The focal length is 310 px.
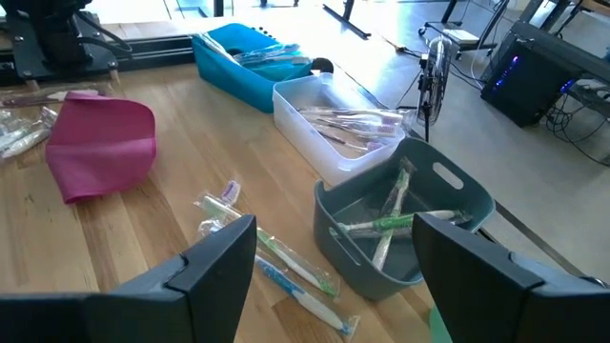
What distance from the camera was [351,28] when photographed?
10.388 feet

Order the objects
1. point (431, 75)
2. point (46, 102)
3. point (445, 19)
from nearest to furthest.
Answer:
point (46, 102) < point (431, 75) < point (445, 19)

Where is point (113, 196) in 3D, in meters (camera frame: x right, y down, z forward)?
(-0.232, 0.030, 0.359)

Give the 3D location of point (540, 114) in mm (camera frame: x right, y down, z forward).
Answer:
(1851, -453, 2464)

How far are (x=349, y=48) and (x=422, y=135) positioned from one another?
4.163 ft

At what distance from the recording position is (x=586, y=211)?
1.927m

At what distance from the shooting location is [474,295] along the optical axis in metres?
0.073

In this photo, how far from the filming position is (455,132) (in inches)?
87.31

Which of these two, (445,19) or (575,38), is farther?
(445,19)

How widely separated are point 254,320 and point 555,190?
2.378m

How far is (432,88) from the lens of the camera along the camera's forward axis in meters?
1.831

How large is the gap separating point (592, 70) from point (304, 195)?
2.735m

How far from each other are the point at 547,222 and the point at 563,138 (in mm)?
1156

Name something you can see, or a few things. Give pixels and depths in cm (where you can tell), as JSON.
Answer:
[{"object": "clear bin", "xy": [343, 124]}, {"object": "grey bin", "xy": [400, 224], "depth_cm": 37.9}]

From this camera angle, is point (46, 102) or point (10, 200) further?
point (46, 102)

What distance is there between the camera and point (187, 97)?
20.18 inches

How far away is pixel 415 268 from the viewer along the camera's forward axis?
0.362 m

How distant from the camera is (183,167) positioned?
1.347ft
